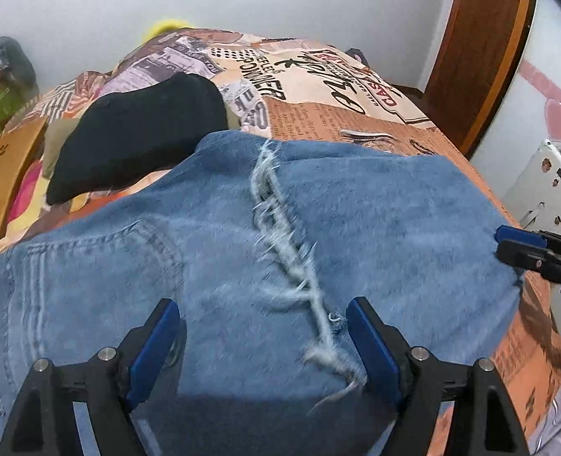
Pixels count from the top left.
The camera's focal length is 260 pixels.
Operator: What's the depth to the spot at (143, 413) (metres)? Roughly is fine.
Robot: 0.08m
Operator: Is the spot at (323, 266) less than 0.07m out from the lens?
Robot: No
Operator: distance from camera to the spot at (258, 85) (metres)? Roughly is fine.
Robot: 0.35m
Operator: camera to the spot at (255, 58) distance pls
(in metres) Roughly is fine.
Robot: 0.52m
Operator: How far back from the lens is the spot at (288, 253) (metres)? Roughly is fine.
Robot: 0.13m
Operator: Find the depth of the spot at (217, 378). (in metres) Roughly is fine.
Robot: 0.10m
